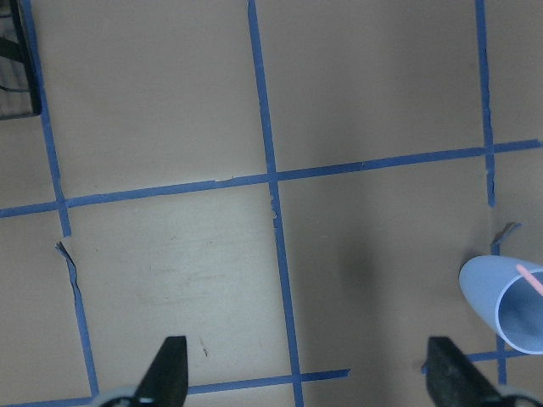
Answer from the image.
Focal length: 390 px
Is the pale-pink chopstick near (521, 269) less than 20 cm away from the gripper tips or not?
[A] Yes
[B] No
B
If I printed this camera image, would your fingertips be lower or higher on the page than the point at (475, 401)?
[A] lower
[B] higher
B
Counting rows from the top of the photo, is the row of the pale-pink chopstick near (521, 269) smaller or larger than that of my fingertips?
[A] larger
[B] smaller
B
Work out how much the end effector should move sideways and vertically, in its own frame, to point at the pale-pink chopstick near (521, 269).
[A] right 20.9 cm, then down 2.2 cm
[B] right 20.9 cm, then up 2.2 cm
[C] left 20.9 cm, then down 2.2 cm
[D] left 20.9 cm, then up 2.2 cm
A
